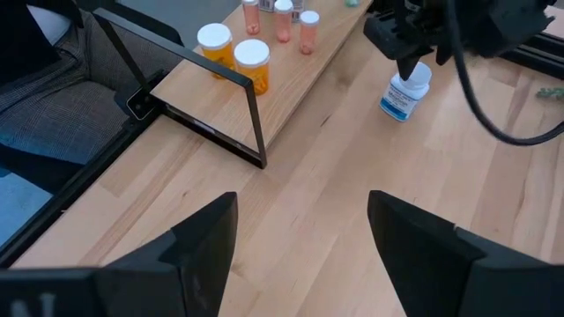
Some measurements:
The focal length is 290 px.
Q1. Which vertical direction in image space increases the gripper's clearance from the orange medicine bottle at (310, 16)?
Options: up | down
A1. down

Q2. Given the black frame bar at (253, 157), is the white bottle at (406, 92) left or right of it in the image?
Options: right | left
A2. right

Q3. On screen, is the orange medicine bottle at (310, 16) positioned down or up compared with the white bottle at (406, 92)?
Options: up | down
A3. up

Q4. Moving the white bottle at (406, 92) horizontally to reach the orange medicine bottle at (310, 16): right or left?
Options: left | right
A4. left

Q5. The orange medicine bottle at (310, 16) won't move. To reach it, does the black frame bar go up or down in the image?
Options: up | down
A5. up

